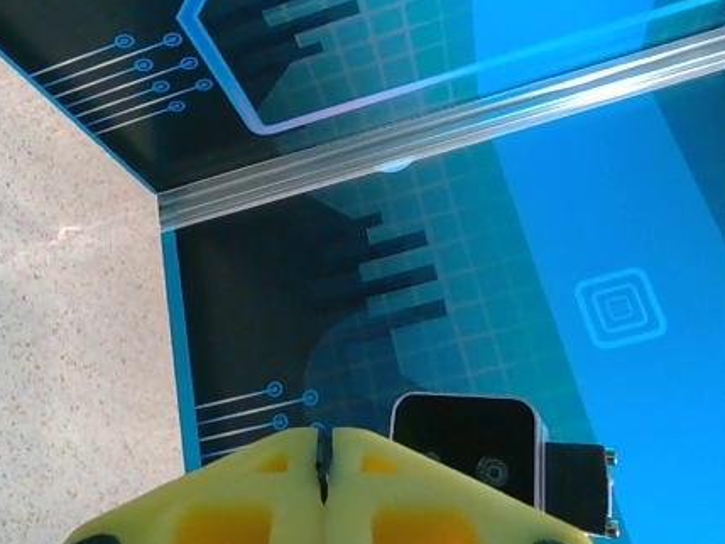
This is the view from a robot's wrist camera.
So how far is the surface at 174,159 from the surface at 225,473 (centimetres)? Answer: 73.2 centimetres.
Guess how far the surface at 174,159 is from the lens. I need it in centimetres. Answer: 76.2 centimetres.
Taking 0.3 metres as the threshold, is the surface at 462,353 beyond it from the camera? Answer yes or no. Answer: Yes.
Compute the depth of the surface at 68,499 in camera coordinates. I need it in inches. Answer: 18.6 inches.
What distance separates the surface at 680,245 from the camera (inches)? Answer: 28.5 inches.
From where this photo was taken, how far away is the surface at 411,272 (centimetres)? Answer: 77.4 centimetres.
